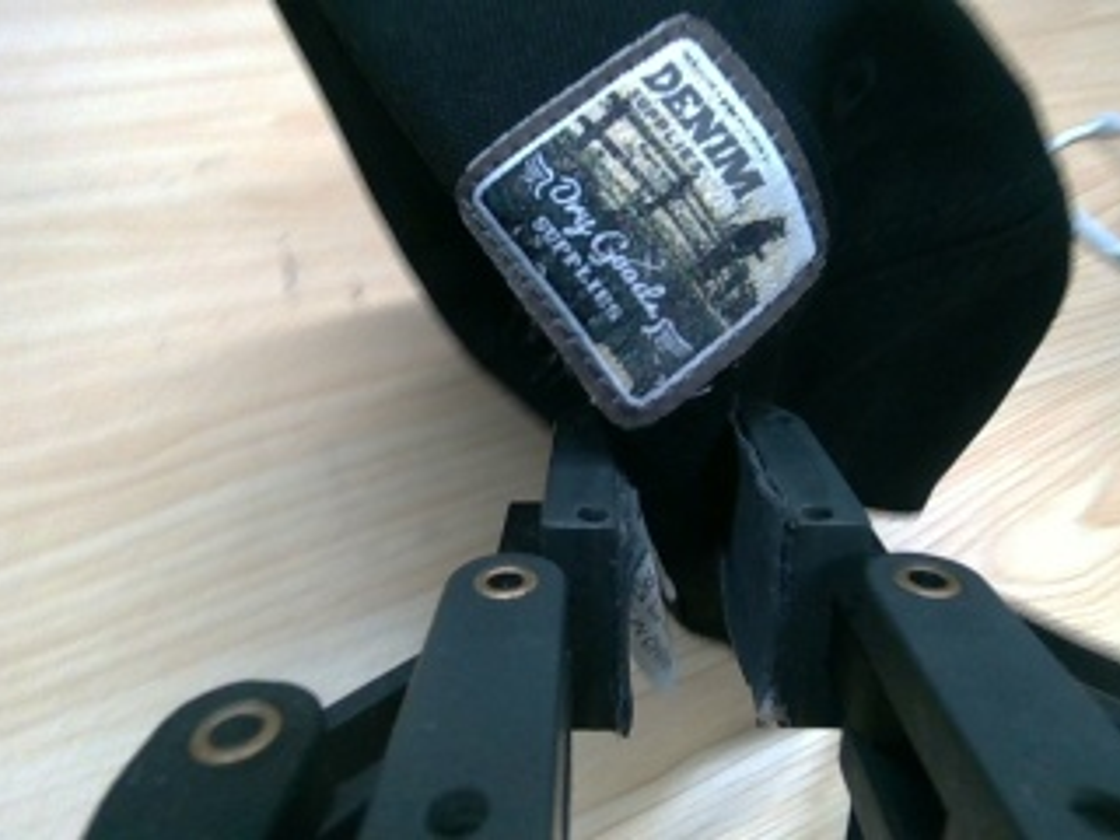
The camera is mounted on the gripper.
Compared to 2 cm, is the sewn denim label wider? Yes
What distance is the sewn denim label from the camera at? It's 8.2 cm away.
